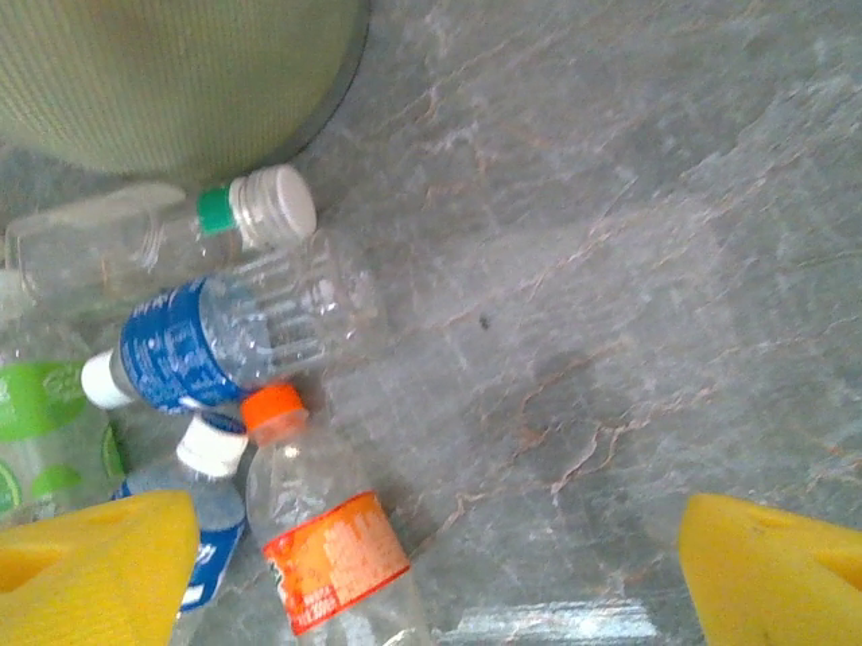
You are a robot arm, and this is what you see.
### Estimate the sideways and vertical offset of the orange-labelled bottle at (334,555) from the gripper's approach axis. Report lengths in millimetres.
left: 45 mm, down: 121 mm

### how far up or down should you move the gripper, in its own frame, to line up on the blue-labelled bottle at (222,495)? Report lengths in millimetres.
down: 124 mm

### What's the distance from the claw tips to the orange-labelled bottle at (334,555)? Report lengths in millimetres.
158 mm

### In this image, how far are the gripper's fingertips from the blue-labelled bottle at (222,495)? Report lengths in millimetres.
210 mm

